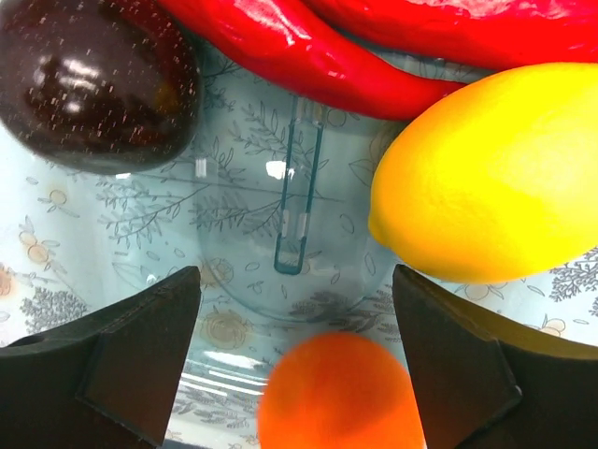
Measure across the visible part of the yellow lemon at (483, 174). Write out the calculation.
Physical size ~ 6.2 cm
Edges: (483, 79), (483, 282)
Size in the image = 282 - 79 = 203 px
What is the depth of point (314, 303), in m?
0.20
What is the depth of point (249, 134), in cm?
16.3
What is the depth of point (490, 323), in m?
0.09
